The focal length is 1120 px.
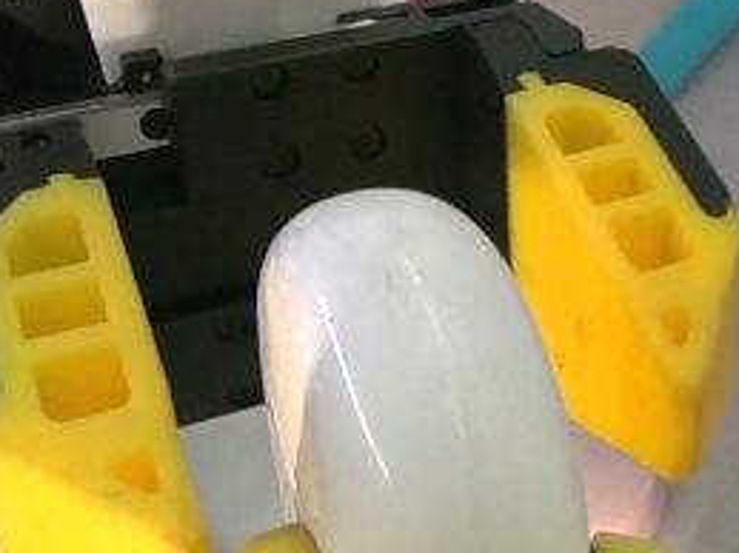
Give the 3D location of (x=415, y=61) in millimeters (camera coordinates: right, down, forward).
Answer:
(8, -36, 185)

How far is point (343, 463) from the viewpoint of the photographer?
82 millimetres

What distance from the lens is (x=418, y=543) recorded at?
0.079 metres

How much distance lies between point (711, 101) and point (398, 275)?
572 mm

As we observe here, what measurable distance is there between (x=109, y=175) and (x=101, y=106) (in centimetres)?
1.1

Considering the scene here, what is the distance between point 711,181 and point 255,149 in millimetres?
73

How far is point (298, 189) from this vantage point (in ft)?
0.624

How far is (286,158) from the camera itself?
187mm

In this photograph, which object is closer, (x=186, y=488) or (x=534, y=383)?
(x=534, y=383)

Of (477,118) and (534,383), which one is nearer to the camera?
(534,383)

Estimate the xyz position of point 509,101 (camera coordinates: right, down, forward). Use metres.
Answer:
(0.022, -0.028, 0.176)

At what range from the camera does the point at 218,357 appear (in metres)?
0.195

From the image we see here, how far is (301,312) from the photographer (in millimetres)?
90

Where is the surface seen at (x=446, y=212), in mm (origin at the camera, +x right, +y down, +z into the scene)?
(7, -5, 93)

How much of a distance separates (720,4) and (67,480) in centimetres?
58.1

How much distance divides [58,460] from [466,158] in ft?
0.305

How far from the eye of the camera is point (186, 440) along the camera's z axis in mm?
596

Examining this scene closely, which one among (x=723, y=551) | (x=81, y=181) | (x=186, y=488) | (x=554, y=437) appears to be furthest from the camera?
(x=723, y=551)

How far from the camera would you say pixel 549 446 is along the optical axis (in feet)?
0.270

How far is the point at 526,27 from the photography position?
18.7 cm

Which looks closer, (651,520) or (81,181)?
(81,181)

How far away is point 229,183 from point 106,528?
69 mm

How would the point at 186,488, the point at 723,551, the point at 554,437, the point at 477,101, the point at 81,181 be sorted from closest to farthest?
1. the point at 554,437
2. the point at 186,488
3. the point at 81,181
4. the point at 477,101
5. the point at 723,551
